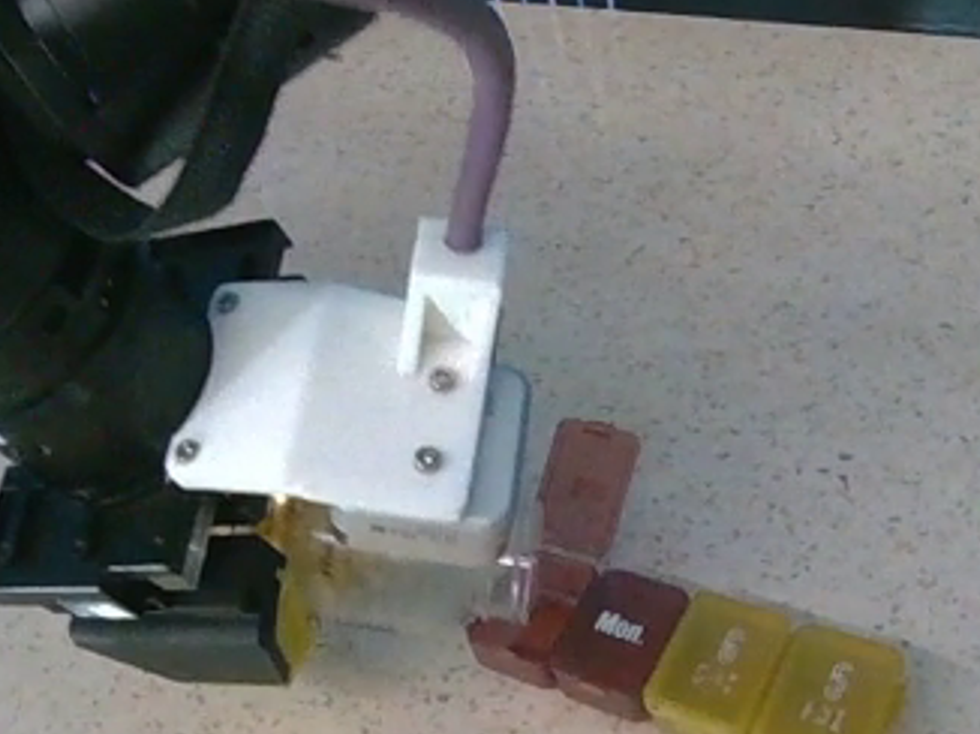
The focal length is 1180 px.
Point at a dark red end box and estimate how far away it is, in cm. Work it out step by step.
Location: (623, 621)
Edge pixels: (590, 705), (639, 576)
Apparent span = √((639 − 590)² + (705 − 576)²) = 138 px
Physical span ≈ 4.0 cm
Distance = focal length × physical span ÷ apparent span = 1180 × 4.0 ÷ 138 = 34.2 cm
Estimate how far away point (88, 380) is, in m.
0.246
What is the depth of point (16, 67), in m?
0.198
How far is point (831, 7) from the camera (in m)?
0.549
